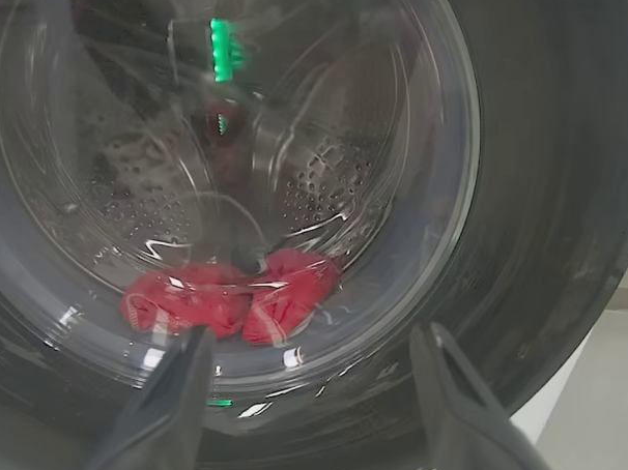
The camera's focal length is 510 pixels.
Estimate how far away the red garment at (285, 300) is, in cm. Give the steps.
Real size ≈ 8.3 cm
Endpoints: (262, 344), (311, 253)
Size in pixels = √((311 − 262)² + (344 − 253)²) = 103 px
Depth = focal length × real size / size in pixels = 510 × 8.3 / 103 = 41.1 cm
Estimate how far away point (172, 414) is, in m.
0.082
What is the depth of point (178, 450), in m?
0.085
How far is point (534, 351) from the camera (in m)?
0.330
